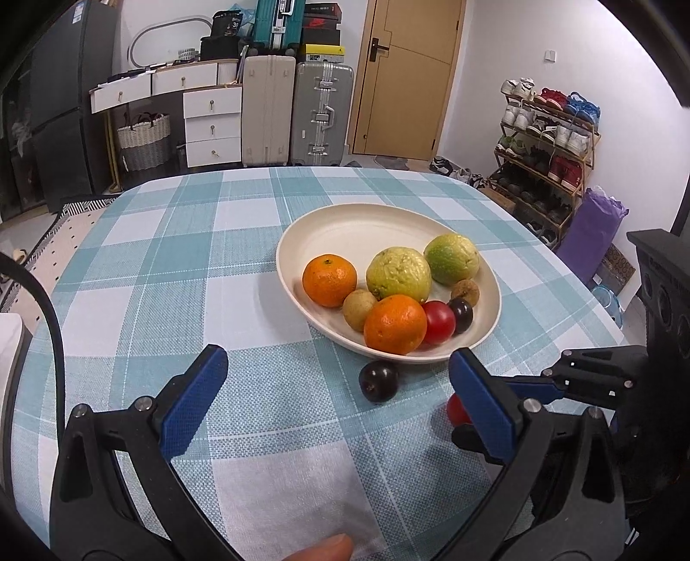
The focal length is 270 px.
Q: What's the camera depth reading for pixel column 265, row 108?
A: 4.8 feet
Q: Need depth of pixel column 295, row 388 from the camera.
A: 0.6 feet
Q: Assess if pixel column 320, row 85 is at a larger distance from the camera than pixel column 144, row 340.
A: yes
Q: If I'm looking through this camera, how far away is pixel column 262, row 123?
A: 5.0 feet
Q: How far is pixel column 186, row 67 from where the picture was taken?
A: 3.4 feet
